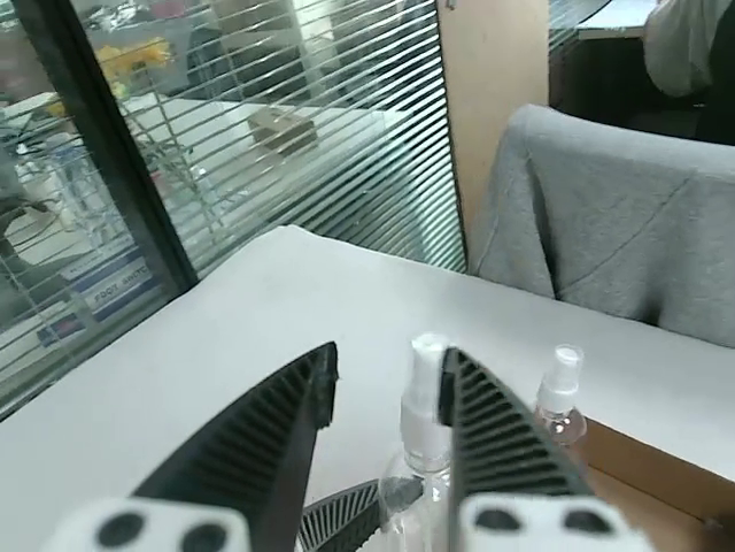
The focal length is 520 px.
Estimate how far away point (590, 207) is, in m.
0.508
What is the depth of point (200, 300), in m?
0.667
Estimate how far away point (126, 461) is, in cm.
49.3
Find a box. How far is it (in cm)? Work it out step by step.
Position in the image: (659, 472)
Edges: (642, 528), (673, 457)
Apparent span = √((673 - 642)² + (528 - 457)²) = 77 px
Real span ≈ 5.5 cm
Distance = focal length × real span / apparent span = 520 × 5.5 / 77 = 37.1 cm
